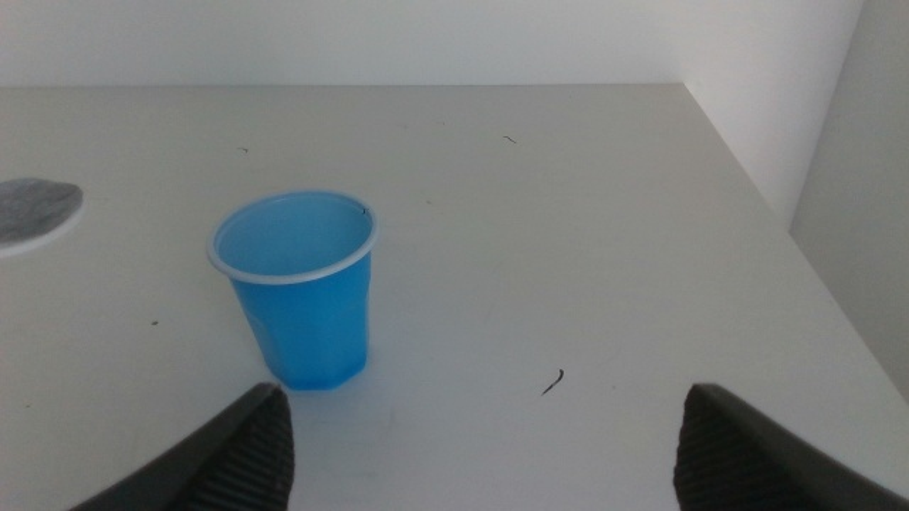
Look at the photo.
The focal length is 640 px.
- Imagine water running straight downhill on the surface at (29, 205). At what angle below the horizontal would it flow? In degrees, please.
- Around 2 degrees.
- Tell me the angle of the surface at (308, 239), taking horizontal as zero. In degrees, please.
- Around 80 degrees.
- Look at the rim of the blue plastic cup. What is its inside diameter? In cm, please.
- Around 6.4 cm.
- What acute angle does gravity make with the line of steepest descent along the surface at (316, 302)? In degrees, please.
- Around 9 degrees.
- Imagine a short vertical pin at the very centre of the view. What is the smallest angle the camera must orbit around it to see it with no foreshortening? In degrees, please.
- Around 36 degrees.
